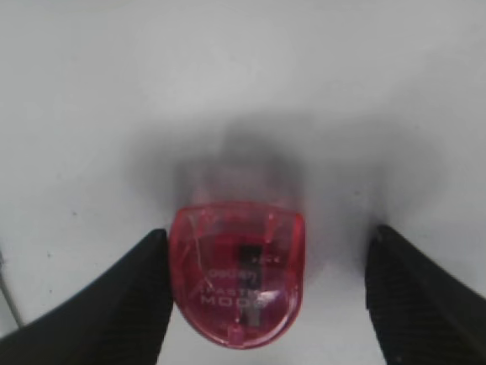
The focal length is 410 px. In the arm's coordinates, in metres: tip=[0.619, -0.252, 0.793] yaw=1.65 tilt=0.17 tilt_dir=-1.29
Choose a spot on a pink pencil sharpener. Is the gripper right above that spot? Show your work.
Pink pencil sharpener: at (237, 274)
Spot straight below the gripper: (266, 239)
Offset right in the picture ~ -0.005 m
Offset up in the picture ~ 0.001 m
Picture right, in the arm's axes = (cos(yaw), sin(yaw)) = (cos(1.65), sin(1.65)) = (-0.079, 0.997)
Picture up, in the arm's axes = (-sin(yaw), cos(yaw)) = (-0.997, -0.079)
Move = offset right * picture right + offset up * picture up = -0.005 * (-0.079, 0.997) + 0.001 * (-0.997, -0.079) = (-0.001, -0.005) m
Goal = tip + move = (0.619, -0.252) + (-0.001, -0.005) = (0.618, -0.257) m
Length of the move = sqrt((-0.001)**2 + (-0.005)**2) = 0.005 m
Lined up (within 0.02 m)? 0.005 < 0.02, so yes
